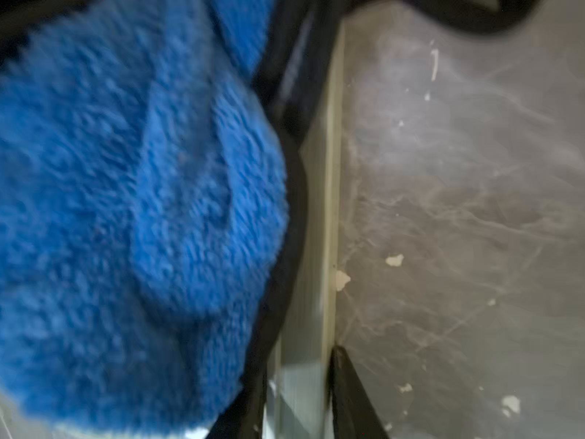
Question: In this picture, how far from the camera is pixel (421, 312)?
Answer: roughly 8.9 cm

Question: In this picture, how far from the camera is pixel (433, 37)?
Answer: roughly 8.1 cm

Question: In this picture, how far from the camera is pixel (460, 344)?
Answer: roughly 8.6 cm

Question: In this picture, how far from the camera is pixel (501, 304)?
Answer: roughly 8.2 cm

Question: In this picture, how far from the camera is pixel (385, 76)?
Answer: roughly 8.6 cm

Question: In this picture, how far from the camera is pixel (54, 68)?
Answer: roughly 5.0 cm

